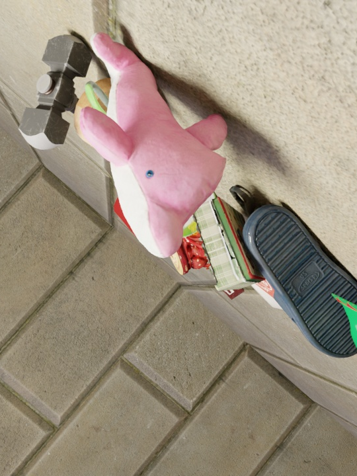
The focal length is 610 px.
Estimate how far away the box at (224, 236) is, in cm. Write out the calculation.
Endpoints: (212, 193), (244, 288)
Real size: about 13.8 cm
Size in the image = sqrt((244 - 212)^2 + (288 - 193)^2) = 100 px
Distance = focal length * real size / size in the image = 610 * 13.8 / 100 = 84.2 cm
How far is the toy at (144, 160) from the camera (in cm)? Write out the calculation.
Endpoints: (95, 34), (165, 257)
Real size: about 24.7 cm
Size in the image = sqrt((165 - 95)^2 + (257 - 34)^2) = 234 px
Distance = focal length * real size / size in the image = 610 * 24.7 / 234 = 64.4 cm
